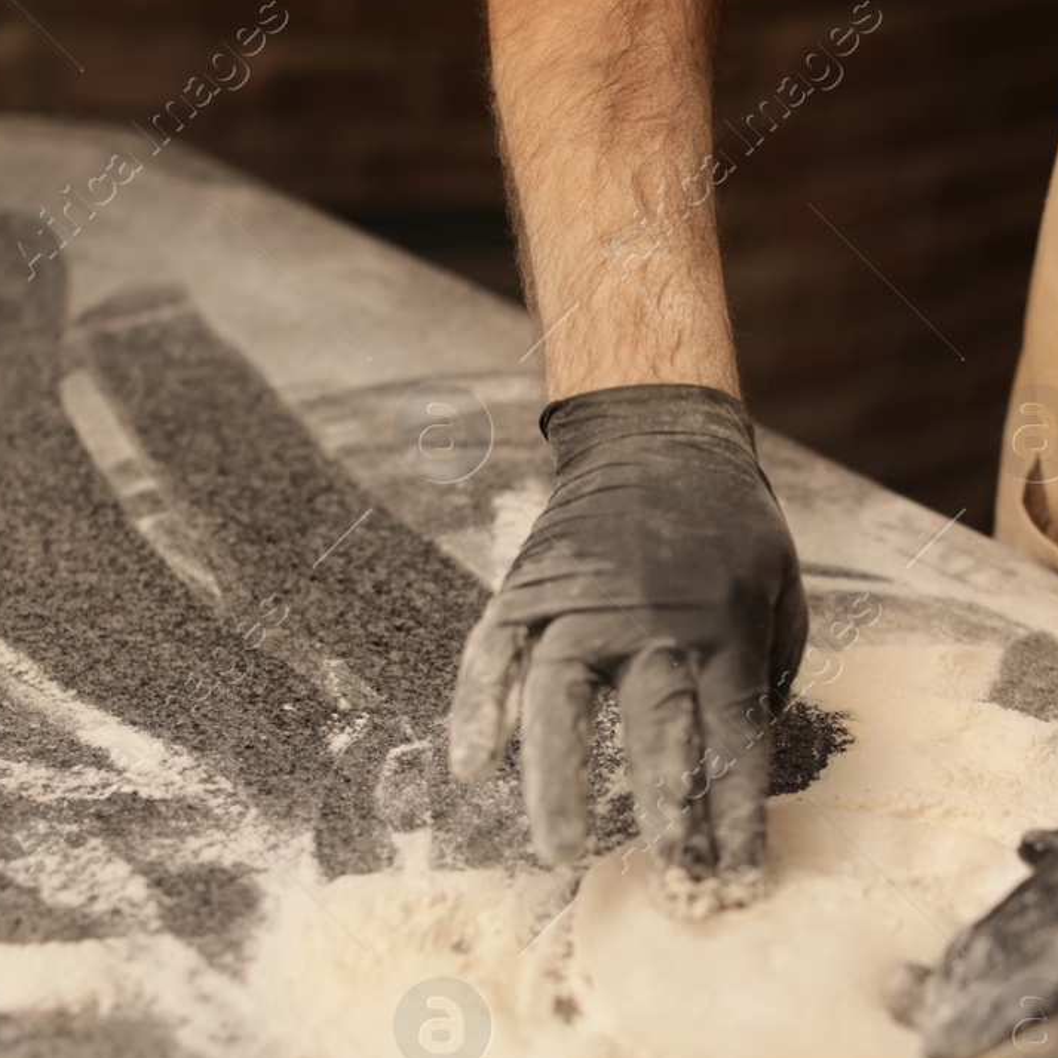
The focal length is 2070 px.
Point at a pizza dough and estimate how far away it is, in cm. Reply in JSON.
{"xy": [799, 963], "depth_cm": 74.9}
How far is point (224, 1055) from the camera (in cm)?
71.5
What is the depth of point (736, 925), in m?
0.765
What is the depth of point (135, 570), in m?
0.959
